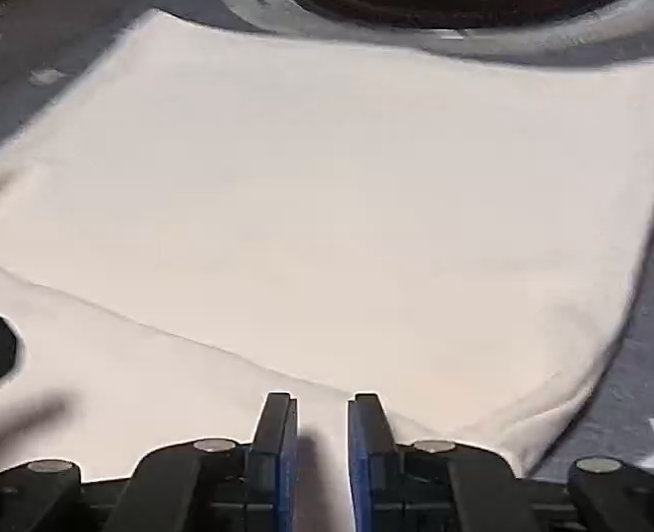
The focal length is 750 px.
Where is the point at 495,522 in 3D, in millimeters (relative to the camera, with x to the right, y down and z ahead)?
(18, 27, 76)

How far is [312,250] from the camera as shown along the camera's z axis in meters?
0.255

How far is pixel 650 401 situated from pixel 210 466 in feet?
0.475

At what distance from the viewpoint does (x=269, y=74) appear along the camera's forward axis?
0.348 meters

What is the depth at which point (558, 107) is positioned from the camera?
289mm

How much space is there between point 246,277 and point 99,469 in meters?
0.084

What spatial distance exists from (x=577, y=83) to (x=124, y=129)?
202 mm

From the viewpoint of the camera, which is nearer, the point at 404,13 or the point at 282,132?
the point at 282,132

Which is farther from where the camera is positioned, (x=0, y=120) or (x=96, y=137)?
(x=0, y=120)

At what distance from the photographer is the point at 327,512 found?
0.161 meters

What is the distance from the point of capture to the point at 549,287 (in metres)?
0.223

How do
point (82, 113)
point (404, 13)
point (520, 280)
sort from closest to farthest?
point (520, 280), point (82, 113), point (404, 13)

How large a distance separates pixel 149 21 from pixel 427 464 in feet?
1.183

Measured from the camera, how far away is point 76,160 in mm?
322

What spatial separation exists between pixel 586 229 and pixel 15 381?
0.618 feet

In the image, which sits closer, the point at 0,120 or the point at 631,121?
the point at 631,121

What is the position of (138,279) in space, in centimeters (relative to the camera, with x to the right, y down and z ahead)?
(-6.5, 0.5, 25.6)

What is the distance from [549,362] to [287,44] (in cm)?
23.0

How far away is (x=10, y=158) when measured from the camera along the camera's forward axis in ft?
1.069

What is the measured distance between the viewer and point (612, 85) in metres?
0.288

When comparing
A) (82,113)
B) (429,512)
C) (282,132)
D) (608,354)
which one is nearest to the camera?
(429,512)

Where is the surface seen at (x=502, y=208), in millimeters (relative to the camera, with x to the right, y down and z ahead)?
(60, -19, 254)

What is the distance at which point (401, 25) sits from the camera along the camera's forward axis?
0.394 m
